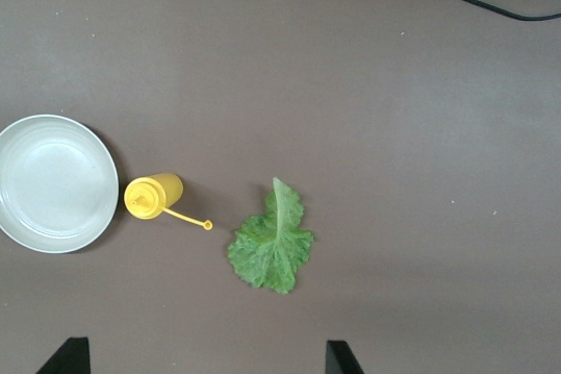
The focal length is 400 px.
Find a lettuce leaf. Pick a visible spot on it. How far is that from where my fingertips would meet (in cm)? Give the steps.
Where the fingertips would meet: at (211, 349), depth ≈ 16.4 cm
Lettuce leaf: at (271, 242), depth ≈ 57.7 cm
Forward = object depth - fingertip depth = 57.7 - 16.4 = 41.3 cm
Right of the fingertips ≈ 5.8 cm
Down from the fingertips ≈ -0.3 cm
Straight-line distance = sqrt(forward^2 + right^2 + down^2) = sqrt(41.3^2 + 5.8^2 + (-0.3)^2) = 41.7 cm
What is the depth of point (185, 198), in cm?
59.4
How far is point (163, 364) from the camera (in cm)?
63.0
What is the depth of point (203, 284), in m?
0.611
